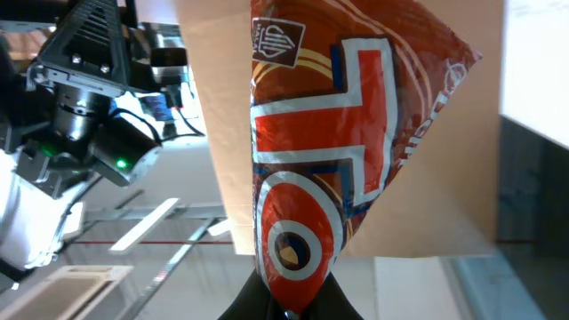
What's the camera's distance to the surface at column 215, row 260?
3.51 m
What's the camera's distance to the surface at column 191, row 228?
3.70 m
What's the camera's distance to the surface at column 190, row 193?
3.89 m
